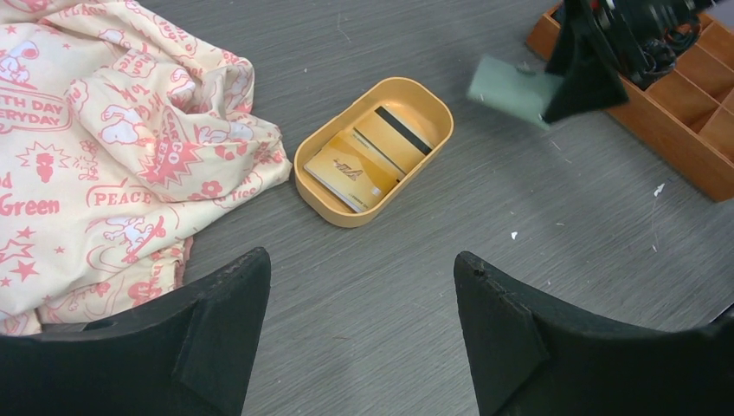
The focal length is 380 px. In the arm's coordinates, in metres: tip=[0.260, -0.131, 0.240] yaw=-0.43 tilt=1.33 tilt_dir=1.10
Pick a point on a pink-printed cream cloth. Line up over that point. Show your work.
Pink-printed cream cloth: at (138, 151)
Where the gripper would land: (325, 334)
Offset right in the image ≈ -0.170 m
Offset up in the image ≈ 0.135 m
Image right, in the arm's axes = (cos(yaw), sin(yaw)) = (cos(-0.43), sin(-0.43)) = (0.909, -0.417)
Image up, in the arm's axes = (-sin(yaw), cos(yaw)) = (0.417, 0.909)
Move = offset right × image right + offset up × image up = -0.170 × (0.909, -0.417) + 0.135 × (0.417, 0.909) = (-0.098, 0.194) m
Goal = tip + move = (0.260, -0.131) + (-0.098, 0.194) = (0.162, 0.063) m
Length of the move = √((-0.098)² + 0.194²) = 0.217 m
Lined up to begin with (within 0.02 m)? 0.217 ≥ 0.02, so no
